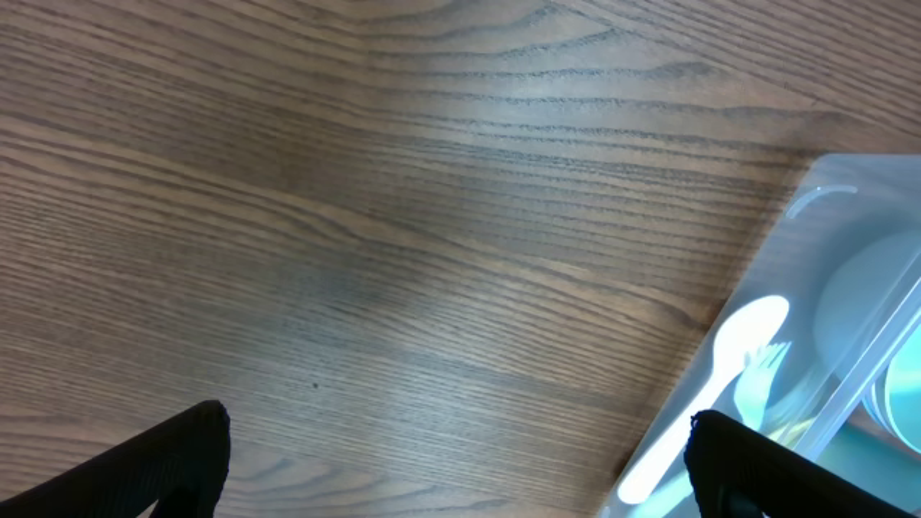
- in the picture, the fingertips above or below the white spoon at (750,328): below
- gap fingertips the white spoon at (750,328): 0.24m
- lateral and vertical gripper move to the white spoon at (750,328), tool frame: 0.17m to the right, then 0.08m down
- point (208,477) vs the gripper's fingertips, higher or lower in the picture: lower
